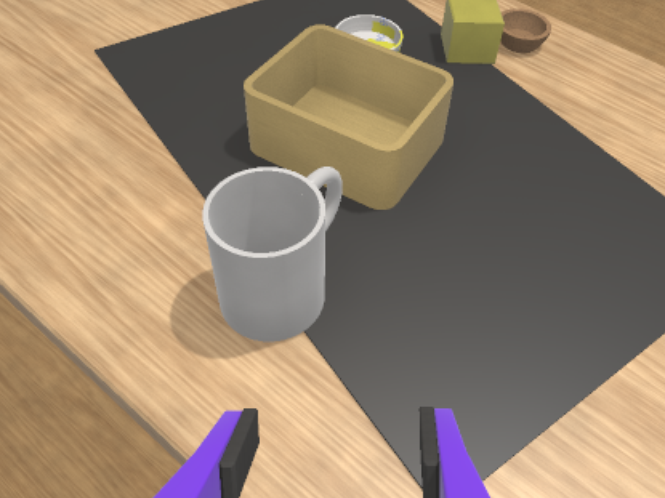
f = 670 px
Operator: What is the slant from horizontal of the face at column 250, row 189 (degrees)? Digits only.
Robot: 90
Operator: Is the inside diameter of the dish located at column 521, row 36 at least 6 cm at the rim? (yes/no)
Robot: No
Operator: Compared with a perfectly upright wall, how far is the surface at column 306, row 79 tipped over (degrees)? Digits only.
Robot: 1
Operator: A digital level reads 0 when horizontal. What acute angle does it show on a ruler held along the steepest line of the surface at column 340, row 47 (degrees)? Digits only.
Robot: 90
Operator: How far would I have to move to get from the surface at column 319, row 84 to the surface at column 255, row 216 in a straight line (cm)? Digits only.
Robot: 19
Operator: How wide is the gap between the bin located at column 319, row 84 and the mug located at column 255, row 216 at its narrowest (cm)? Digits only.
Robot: 3
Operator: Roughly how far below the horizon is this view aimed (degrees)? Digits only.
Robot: 52
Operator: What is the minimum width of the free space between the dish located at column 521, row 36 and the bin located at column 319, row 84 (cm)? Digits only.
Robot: 14
